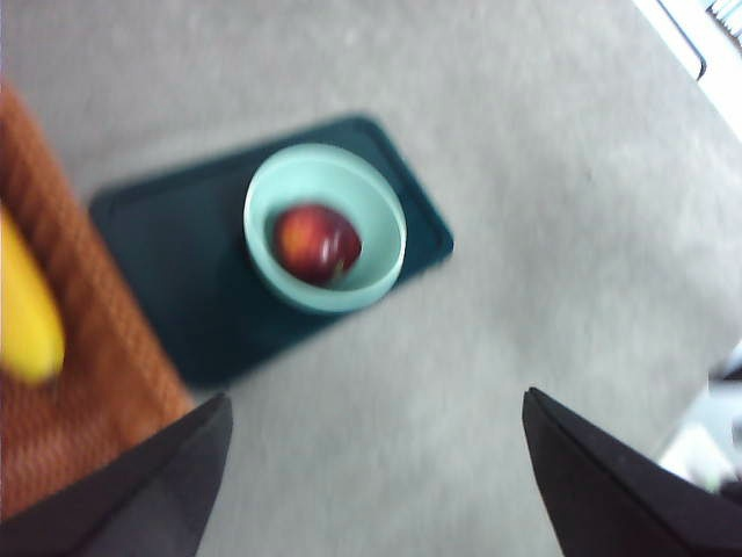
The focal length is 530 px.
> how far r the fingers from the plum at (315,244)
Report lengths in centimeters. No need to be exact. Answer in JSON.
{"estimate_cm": 26}
